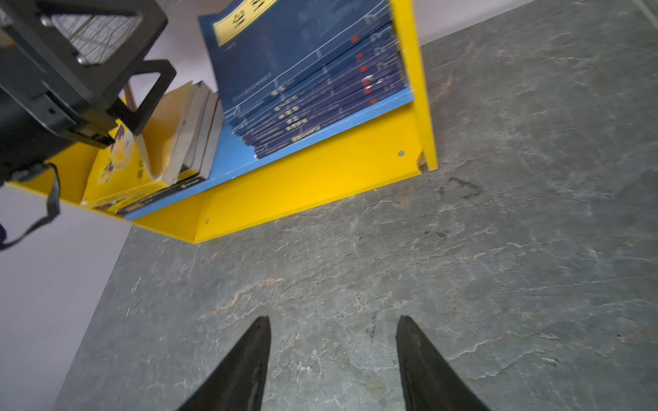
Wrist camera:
1. After a 0.28 m push forward along its pointing axis, is the end effector still shy of the navy book at (325, 120)?
nope
2. How far away from the viewer does the pale-yellow label at (234, 23) sit?
Looks like 0.241 m.
3. What's the left-right and up-down distance between where the gripper is pointing and the navy book at (325, 120)?
Translate 0.007 m left and 0.048 m up.
4. The pale-yellow label at (234, 23) — left of the gripper or not?
yep
